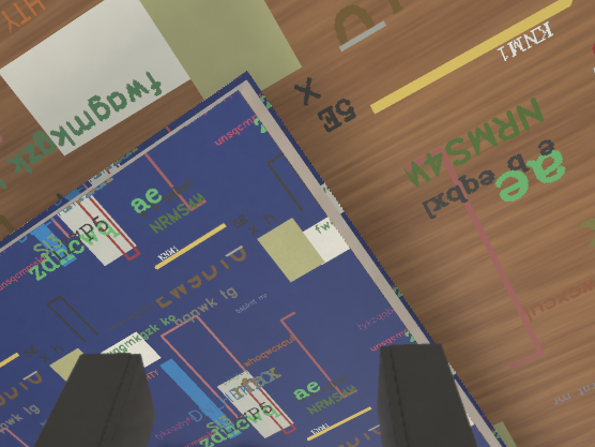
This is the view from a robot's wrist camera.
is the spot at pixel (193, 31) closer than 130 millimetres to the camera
nope
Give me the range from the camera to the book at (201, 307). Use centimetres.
about 17.7 centimetres
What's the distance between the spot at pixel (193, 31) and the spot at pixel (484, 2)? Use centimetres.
about 8.4 centimetres
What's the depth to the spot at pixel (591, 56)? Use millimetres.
about 171 millimetres
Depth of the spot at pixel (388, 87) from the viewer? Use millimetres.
about 176 millimetres
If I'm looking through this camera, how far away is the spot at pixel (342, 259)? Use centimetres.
about 17.0 centimetres
